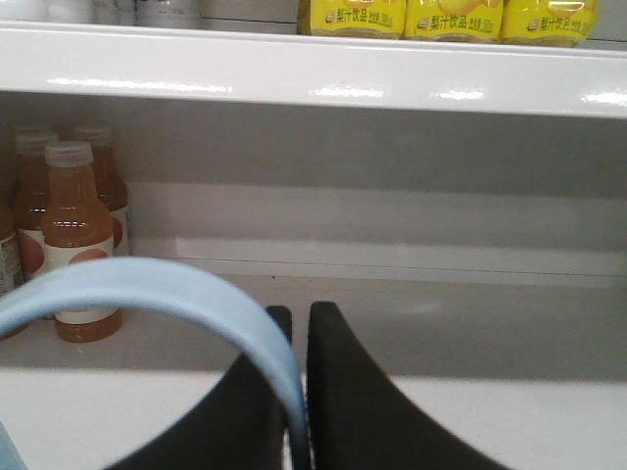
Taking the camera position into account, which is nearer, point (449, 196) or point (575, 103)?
point (575, 103)

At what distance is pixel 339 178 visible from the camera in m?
0.609

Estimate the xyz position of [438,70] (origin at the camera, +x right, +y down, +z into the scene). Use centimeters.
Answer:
(6.5, -6.9, 22.9)

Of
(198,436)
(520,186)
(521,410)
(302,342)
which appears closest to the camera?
(198,436)

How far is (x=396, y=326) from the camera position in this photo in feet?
1.807

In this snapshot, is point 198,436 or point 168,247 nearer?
point 198,436

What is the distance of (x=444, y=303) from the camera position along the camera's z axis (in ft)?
1.976

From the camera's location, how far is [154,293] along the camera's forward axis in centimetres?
9.0

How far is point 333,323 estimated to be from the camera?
10.3cm

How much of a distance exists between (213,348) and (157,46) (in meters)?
0.351

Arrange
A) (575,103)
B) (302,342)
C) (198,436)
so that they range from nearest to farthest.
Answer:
(198,436)
(575,103)
(302,342)

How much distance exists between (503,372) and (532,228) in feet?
0.764

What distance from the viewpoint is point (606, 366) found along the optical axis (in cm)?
49.8

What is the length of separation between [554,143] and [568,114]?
0.411 m

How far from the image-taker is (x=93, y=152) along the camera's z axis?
0.538 m

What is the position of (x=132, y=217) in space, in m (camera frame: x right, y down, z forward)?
(-0.218, 0.002, 0.624)

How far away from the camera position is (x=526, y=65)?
9.04 inches

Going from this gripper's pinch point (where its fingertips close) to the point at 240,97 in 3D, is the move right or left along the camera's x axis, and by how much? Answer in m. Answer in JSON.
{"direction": "left", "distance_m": 0.029}

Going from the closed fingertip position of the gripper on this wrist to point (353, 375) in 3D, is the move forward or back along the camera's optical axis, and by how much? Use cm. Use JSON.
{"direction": "back", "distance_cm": 3.8}

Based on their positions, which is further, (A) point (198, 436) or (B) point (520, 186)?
(B) point (520, 186)

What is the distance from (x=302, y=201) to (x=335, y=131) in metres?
0.098

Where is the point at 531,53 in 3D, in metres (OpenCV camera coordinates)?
(0.108, -0.077, 0.229)

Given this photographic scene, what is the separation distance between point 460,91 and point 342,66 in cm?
5.8

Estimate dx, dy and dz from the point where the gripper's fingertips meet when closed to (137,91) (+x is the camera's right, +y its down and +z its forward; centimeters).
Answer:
(-7.7, -8.8, 10.5)

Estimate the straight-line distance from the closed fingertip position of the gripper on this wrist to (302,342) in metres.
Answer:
0.409

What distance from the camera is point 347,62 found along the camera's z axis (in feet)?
0.744

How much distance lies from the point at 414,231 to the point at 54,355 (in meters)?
0.438
